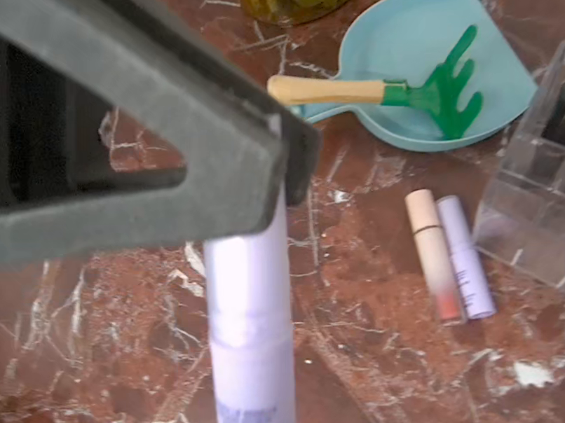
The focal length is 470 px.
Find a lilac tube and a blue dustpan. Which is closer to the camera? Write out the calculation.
Lilac tube: pixel (251, 344), depth ≈ 9.3 cm
Blue dustpan: pixel (401, 37), depth ≈ 40.9 cm
Compare the depths: 9.3 < 40.9
Closer to the camera: lilac tube
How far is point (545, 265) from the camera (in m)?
0.315
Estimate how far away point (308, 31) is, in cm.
44.8
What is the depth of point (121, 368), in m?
0.390
